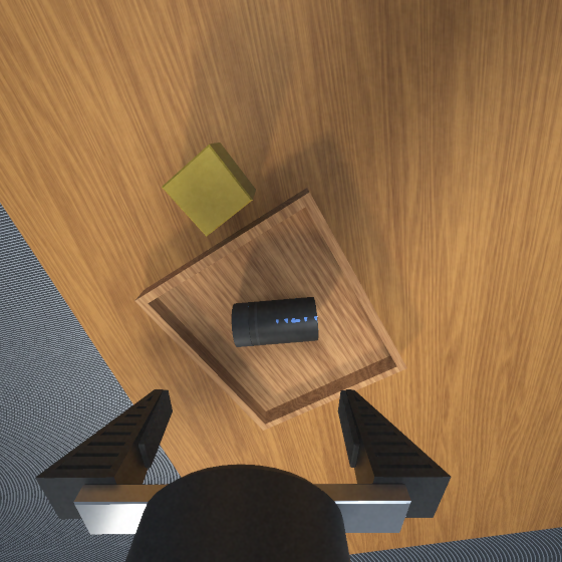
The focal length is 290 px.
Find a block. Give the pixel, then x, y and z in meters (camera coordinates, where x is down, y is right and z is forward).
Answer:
[210, 188], at (-0.051, -0.039, 0.160)

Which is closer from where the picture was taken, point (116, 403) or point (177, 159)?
point (177, 159)

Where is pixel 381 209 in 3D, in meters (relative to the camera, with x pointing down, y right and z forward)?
(-0.050, 0.070, 0.203)

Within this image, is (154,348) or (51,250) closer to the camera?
(51,250)

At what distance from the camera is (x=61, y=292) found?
0.227 meters

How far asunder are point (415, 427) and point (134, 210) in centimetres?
33.6

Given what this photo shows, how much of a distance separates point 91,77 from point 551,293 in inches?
14.12

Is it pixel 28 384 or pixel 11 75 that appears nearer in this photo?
pixel 11 75

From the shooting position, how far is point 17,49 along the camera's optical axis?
6.26 inches

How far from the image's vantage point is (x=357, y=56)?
163 mm

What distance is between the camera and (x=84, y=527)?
169.3cm

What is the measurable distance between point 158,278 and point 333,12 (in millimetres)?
199

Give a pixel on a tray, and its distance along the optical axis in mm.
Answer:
[269,276], 221 mm

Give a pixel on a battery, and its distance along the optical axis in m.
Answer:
(274, 322), 0.204 m

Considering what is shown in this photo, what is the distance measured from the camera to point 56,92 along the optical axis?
6.62 inches

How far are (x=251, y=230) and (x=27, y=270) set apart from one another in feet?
3.657

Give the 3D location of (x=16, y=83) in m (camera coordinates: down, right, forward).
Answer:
(-0.113, -0.151, 0.166)

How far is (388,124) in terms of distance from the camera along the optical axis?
0.179 m

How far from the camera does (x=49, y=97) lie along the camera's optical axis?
0.169 m

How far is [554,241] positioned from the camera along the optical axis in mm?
216
